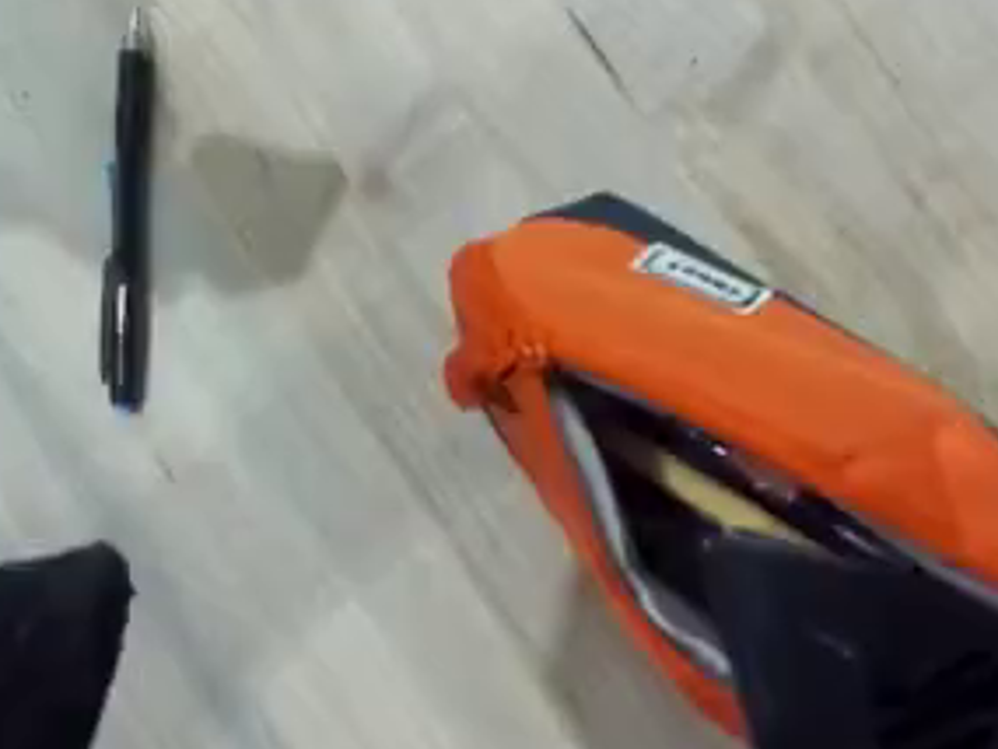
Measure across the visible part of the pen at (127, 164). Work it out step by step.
True size ~ 14.2 cm
Edges: (123, 407), (131, 19)
Size in pixels = sqrt((131 - 123)**2 + (407 - 19)**2) = 388 px
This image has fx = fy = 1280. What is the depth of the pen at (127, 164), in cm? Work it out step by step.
Distance from the camera = focal length * true size / size in pixels = 1280 * 14.2 / 388 = 46.8 cm
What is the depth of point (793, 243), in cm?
39.6
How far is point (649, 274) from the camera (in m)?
0.360
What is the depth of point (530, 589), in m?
0.430
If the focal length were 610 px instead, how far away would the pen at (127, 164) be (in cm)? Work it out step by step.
Distance from the camera = focal length * true size / size in pixels = 610 * 14.2 / 388 = 22.3 cm
